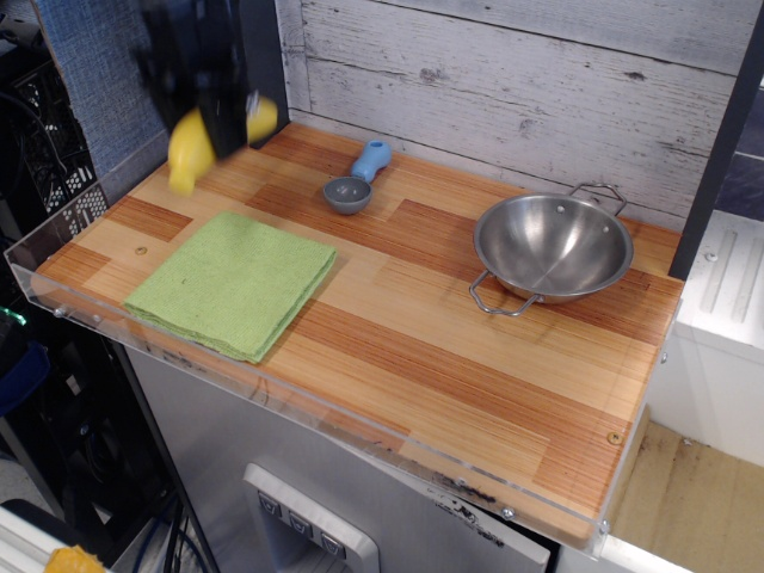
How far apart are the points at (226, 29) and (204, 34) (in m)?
0.018
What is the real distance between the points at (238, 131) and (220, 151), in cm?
2.1
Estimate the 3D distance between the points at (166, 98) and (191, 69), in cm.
4.3
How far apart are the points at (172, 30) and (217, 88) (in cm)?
4.2
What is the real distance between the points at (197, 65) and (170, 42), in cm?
2.0
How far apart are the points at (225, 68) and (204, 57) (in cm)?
2.6
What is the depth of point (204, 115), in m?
0.458
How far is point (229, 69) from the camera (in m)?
0.435
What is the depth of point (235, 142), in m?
0.487
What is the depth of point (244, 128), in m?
0.483
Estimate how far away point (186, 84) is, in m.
0.471
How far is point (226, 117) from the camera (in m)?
0.461
